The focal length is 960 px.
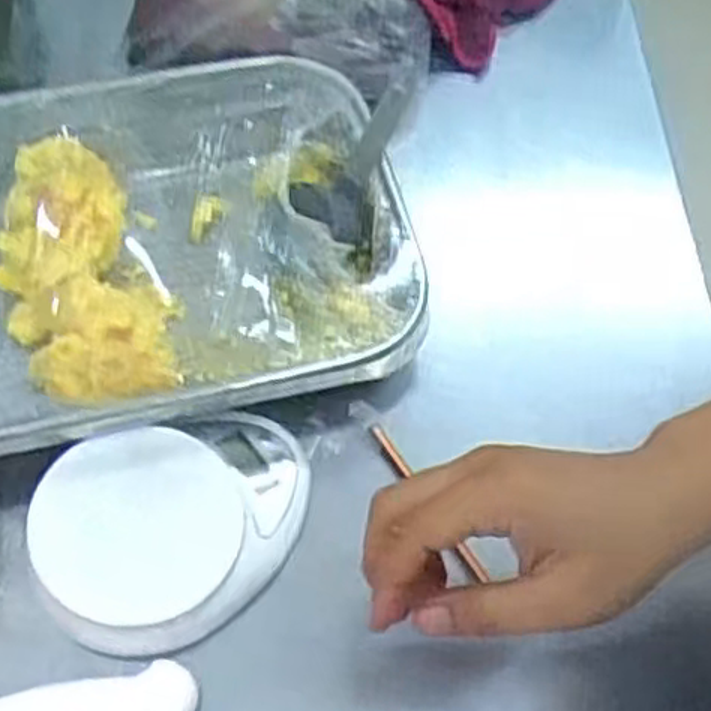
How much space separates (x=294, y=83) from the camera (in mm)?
597

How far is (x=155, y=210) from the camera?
0.604 metres

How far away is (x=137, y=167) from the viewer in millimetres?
599

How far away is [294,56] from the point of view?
23.84 inches

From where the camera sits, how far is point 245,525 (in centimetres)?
50.0

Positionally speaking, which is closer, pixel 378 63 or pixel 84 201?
pixel 84 201

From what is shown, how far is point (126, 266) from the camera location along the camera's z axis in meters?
0.580

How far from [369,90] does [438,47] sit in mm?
62

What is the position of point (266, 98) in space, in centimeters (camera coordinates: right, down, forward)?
(-5.4, -15.3, 59.3)

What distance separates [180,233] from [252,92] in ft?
0.308

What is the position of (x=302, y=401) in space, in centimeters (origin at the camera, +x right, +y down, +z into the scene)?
(-3.0, 2.7, 54.7)

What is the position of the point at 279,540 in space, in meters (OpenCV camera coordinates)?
(-0.040, 0.099, 0.503)

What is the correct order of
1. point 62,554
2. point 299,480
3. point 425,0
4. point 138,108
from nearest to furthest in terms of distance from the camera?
point 62,554 → point 299,480 → point 138,108 → point 425,0

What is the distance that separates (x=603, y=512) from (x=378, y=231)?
0.232 m

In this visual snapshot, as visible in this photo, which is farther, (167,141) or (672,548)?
(167,141)

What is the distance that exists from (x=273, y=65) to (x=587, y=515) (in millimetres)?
352

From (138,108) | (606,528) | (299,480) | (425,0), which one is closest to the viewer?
(606,528)

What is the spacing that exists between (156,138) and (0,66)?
0.694 ft

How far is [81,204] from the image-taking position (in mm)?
542

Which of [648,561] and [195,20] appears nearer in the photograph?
[648,561]

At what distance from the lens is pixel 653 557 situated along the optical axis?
0.381 metres

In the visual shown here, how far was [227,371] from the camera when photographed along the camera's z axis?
548mm

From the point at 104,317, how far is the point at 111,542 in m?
0.131
